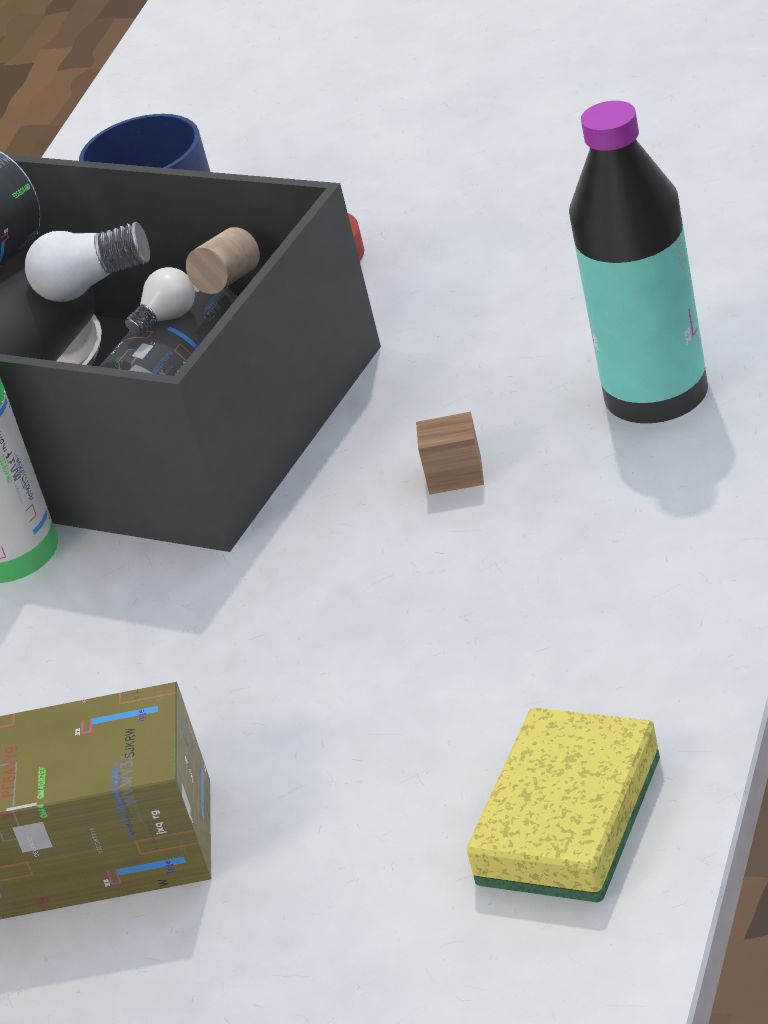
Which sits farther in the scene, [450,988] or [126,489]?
[126,489]

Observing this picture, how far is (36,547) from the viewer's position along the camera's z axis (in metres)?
1.529

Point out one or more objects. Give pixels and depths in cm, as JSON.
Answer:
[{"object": "block", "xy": [449, 453], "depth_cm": 149.8}, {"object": "cylinder", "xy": [222, 260], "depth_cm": 156.6}]

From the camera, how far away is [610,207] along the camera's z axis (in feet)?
4.735

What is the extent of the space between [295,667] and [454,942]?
0.747 feet

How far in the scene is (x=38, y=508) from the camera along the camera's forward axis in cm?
152.4

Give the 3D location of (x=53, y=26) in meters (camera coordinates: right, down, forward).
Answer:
(-0.489, -0.718, 3.921)

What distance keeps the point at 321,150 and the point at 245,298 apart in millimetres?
377

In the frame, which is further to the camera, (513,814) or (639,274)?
(639,274)

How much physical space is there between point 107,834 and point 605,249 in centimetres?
42.9

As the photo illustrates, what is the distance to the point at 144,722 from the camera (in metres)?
1.303

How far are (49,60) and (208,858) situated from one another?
2.686 m

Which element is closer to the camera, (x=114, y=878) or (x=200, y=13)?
(x=114, y=878)

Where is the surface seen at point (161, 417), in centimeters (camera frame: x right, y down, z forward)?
(-12.3, -5.2, 146.2)

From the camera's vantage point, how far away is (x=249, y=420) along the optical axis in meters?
1.511

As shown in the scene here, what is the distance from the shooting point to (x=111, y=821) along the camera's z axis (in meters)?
1.281

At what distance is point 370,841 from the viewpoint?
4.292 feet

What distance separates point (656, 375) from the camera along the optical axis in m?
1.504
